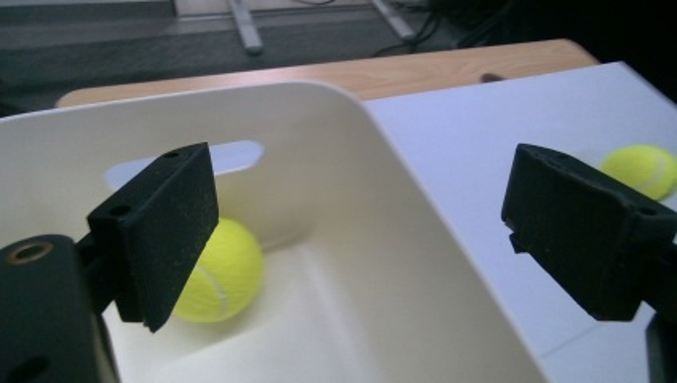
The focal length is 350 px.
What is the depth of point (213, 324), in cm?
23.5
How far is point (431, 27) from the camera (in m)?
1.953
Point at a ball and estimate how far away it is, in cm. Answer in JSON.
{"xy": [219, 270], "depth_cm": 20.8}
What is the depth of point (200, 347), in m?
0.226
